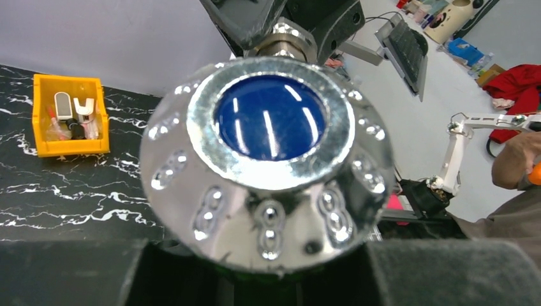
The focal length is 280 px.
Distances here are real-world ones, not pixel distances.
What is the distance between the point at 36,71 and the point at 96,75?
0.131m

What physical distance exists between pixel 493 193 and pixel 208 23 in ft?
6.767

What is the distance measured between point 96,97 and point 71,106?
0.056m

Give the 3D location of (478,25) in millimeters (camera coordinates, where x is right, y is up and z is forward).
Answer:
(1771, 1082, 2265)

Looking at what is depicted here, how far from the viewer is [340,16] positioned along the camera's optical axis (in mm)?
203

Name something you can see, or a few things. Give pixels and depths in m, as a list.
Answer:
- tray [67,115]: 0.594 m

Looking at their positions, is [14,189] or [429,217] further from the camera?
[429,217]

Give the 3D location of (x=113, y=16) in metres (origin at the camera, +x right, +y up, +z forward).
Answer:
(-0.356, 0.326, 0.639)

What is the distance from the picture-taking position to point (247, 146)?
0.071 metres

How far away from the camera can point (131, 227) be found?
0.323 ft

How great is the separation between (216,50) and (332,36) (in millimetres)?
612

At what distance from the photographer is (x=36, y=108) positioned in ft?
1.699

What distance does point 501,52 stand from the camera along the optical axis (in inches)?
81.37

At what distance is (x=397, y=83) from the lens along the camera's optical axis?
2622mm

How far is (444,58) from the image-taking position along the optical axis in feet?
7.529

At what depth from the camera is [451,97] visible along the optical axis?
216.2 centimetres

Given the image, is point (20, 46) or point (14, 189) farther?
point (20, 46)

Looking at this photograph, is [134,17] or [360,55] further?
[360,55]
